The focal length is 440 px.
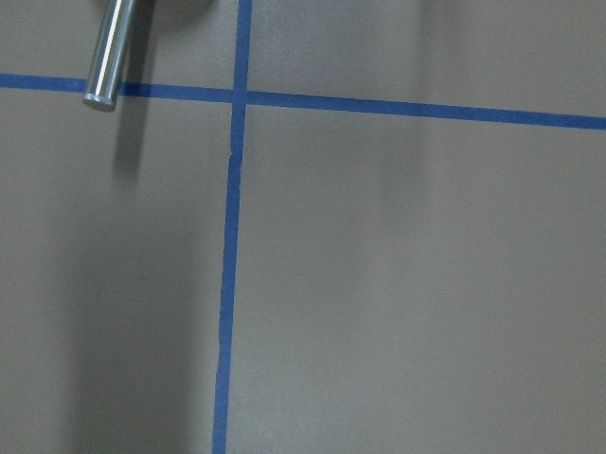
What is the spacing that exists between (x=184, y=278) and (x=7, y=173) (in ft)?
0.482

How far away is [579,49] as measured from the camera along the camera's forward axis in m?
0.343

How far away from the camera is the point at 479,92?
337mm

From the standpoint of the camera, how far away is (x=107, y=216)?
31.8cm

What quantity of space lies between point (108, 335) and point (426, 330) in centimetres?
23.5

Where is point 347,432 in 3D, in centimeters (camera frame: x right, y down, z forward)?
(3.2, 15.5, 32.7)

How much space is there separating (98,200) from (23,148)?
0.065 metres

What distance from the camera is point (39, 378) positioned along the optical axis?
1.026 ft

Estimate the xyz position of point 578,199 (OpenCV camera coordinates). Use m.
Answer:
(0.214, -0.021, 0.341)

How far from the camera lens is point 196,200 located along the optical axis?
1.056ft

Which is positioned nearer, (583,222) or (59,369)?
(59,369)

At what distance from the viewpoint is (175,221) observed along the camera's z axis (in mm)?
321

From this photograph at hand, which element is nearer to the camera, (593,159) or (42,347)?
(42,347)

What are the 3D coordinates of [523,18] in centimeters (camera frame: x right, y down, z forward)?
(17.1, -16.2, 34.0)

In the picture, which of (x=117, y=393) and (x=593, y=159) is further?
(x=593, y=159)

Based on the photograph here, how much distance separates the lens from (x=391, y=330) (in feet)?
1.084

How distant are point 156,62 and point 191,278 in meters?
0.161

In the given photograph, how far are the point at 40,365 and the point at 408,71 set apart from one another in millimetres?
347

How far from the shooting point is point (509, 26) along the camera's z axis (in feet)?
1.115

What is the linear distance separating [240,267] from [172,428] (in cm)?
12.7

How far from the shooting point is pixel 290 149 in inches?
12.88
